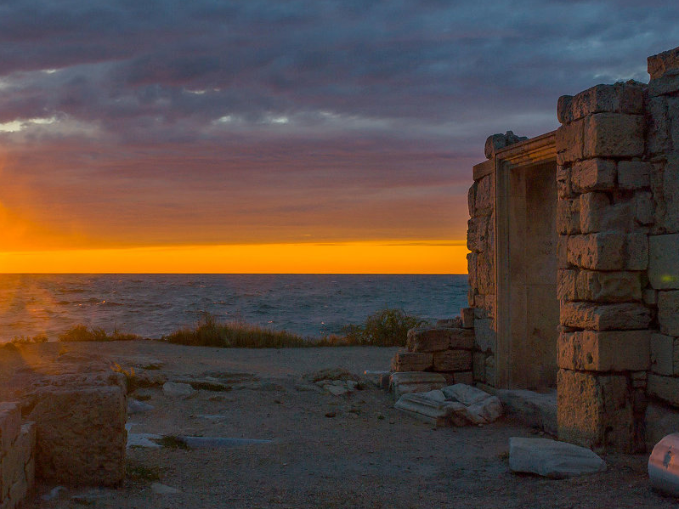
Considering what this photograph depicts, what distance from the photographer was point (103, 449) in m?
5.10

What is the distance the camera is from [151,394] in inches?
394

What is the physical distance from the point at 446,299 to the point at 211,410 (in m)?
42.8

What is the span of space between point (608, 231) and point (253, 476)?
161 inches

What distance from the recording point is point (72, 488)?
16.5 feet

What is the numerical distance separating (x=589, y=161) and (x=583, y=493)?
3.12 meters

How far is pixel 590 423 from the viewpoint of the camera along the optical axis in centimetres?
680

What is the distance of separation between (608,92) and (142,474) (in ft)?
18.3

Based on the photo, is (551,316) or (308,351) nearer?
(551,316)

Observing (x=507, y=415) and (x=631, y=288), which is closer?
(x=631, y=288)

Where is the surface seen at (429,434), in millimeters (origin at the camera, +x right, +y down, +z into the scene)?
(1068, 2157, 8158)

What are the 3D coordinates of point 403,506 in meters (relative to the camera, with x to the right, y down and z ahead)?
(0.49, 1.98, 5.32)

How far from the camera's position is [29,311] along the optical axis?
36910 millimetres

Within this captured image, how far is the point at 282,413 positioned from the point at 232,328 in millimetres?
8914

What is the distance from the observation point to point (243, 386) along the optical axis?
10.9m

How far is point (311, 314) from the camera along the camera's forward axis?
36.9 m

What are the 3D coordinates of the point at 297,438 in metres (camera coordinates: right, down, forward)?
(-0.49, 2.12, 7.75)

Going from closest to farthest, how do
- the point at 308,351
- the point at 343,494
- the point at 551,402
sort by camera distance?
the point at 343,494
the point at 551,402
the point at 308,351

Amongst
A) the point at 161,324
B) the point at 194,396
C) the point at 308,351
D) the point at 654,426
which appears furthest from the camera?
the point at 161,324

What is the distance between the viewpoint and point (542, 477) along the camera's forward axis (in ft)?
19.9

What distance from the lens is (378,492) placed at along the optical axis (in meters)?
5.69

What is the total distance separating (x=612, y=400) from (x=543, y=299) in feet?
9.78

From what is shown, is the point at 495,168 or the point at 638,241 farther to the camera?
the point at 495,168
